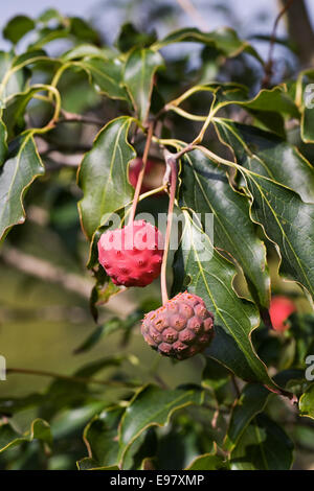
**Question:** Let me know how far beyond the pink fruit near (179, 327) the spot at pixel (19, 145) sits along the viewing direction. (in inches)
**Answer:** 1.8 inches

**Question:** Checking: how far is the fruit stalk near (169, 221) from my camera right now? (in inches)
**Answer:** 10.1 inches

**Question:** How far does the green leaf near (220, 303) lie from the point of view of this shot? (in inches)
**Answer:** 10.4 inches

**Question:** What depth does the camera see the spot at pixel (259, 299) at? (in inches)
**Answer:** 10.5 inches

**Question:** Tell me how far into the scene the spot at pixel (259, 287) sits, measured from the camera. (in inches)
**Answer:** 10.5 inches

**Question:** What is the depth value of the spot at pixel (90, 217)? (in inches)
**Answer:** 10.9 inches

